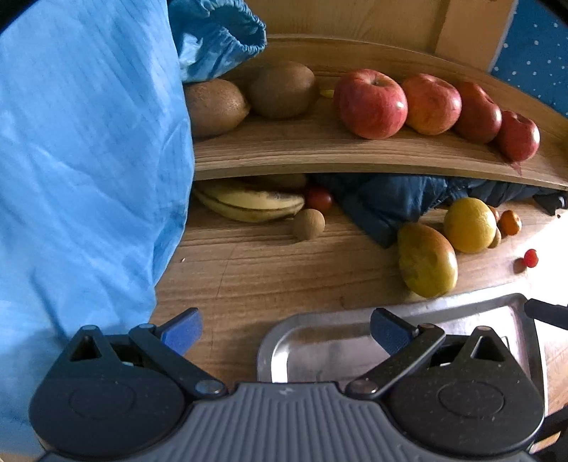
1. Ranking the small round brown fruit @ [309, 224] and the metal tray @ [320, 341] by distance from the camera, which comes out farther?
small round brown fruit
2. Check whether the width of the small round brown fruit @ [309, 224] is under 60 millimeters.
Yes.
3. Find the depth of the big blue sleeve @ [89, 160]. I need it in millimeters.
118
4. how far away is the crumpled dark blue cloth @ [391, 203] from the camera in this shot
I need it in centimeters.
22.8
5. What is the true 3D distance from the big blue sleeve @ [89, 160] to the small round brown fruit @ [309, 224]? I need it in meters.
0.178
